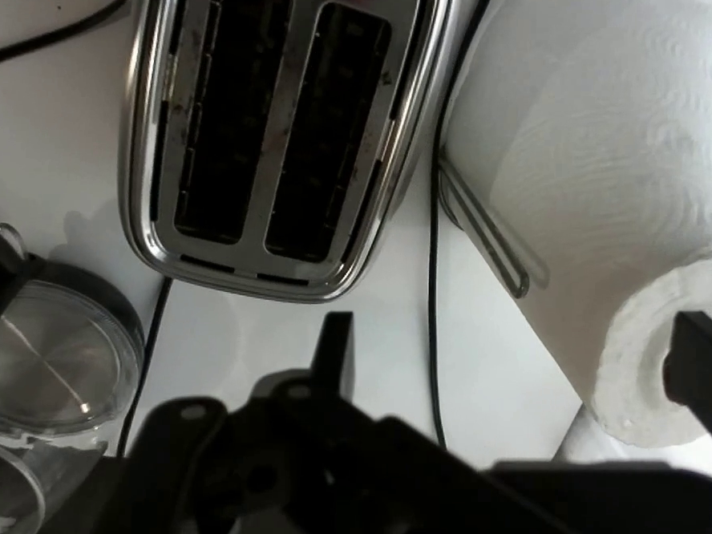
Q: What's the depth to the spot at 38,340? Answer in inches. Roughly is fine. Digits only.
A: 20
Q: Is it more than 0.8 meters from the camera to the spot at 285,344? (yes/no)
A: no
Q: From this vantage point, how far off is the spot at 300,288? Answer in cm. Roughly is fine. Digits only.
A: 35
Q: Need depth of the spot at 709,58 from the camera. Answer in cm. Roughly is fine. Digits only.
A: 38
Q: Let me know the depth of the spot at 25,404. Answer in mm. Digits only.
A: 508
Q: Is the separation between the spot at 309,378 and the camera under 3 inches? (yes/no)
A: no
